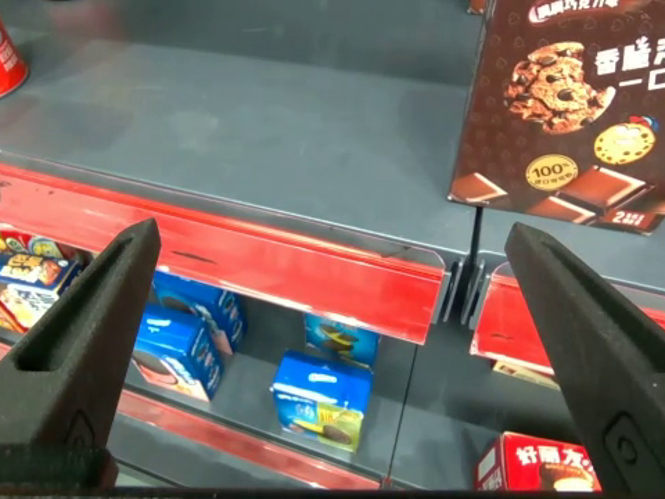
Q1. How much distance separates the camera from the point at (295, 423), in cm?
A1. approximately 50.6 centimeters

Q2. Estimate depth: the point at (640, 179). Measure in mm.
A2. approximately 186 millimeters

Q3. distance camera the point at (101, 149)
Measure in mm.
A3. approximately 253 millimeters

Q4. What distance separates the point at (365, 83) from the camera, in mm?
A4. approximately 288 millimeters

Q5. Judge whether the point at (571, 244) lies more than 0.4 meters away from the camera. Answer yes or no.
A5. no

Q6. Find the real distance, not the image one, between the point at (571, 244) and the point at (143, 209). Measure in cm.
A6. approximately 20.4 centimeters

